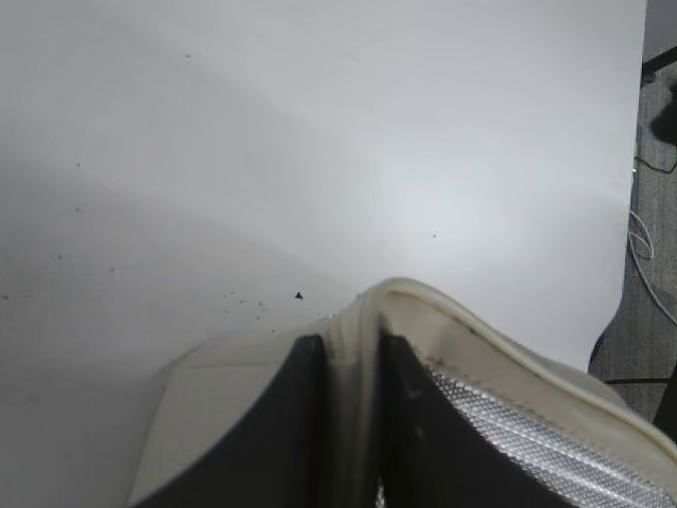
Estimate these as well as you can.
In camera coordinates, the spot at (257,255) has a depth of 25 cm.
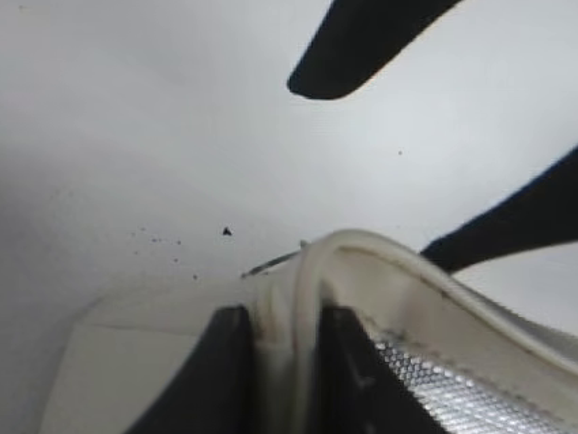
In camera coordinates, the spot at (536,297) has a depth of 33 cm.
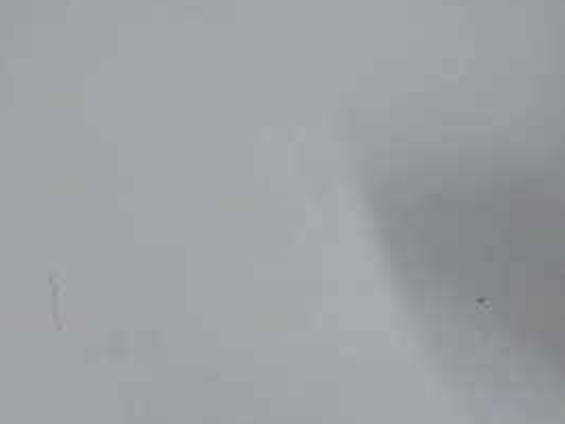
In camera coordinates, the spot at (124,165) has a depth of 52 cm.
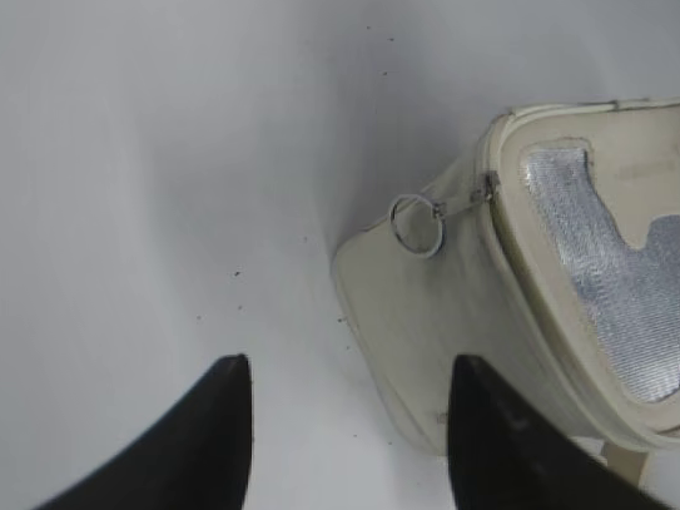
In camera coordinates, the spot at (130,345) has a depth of 29 cm.
